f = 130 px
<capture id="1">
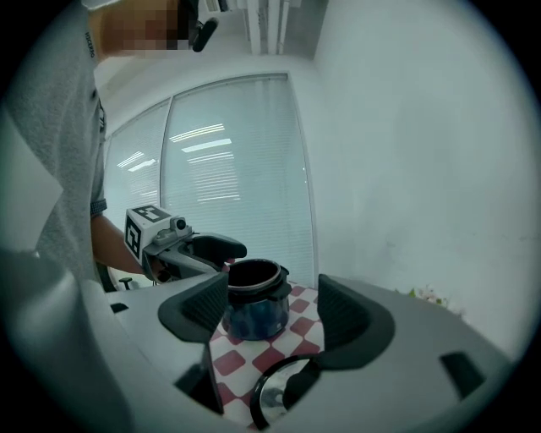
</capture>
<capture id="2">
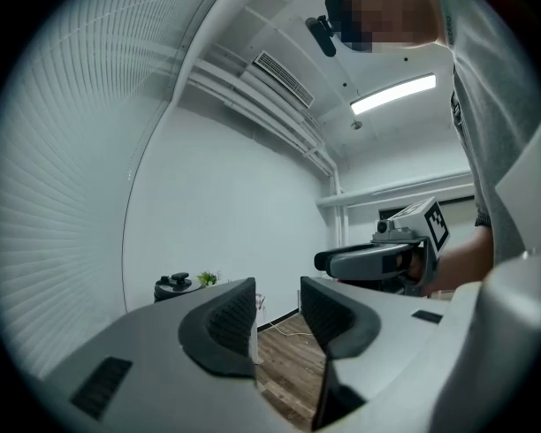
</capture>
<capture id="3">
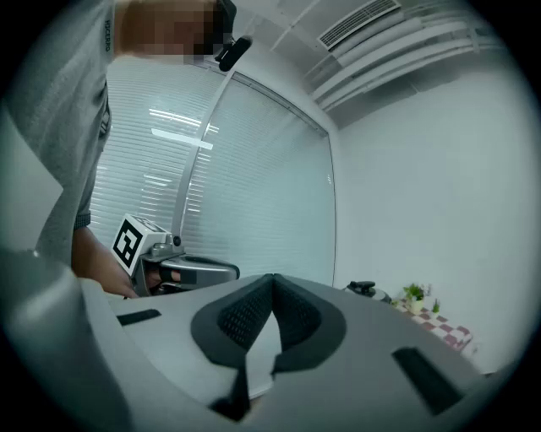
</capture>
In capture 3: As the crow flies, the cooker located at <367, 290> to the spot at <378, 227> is 722 mm.
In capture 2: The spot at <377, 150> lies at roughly 2061 mm from the camera.
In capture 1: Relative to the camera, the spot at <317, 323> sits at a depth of 362 mm.
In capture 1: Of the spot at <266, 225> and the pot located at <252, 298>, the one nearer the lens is the pot located at <252, 298>.
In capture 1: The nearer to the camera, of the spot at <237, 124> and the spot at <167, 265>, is the spot at <167, 265>.
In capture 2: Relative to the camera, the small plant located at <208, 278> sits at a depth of 975 mm.
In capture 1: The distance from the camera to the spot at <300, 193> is 776 mm.
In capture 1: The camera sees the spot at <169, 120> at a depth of 780 mm.
